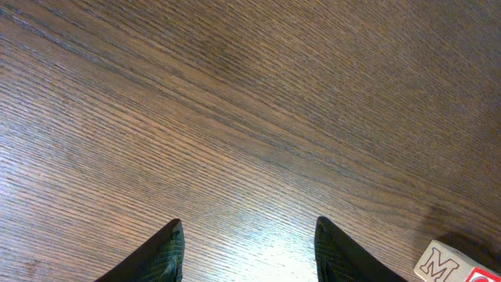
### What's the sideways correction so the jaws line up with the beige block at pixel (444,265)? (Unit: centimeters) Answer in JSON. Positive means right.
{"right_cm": 13.8}

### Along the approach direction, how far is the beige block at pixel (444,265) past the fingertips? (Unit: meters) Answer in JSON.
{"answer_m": 0.051}

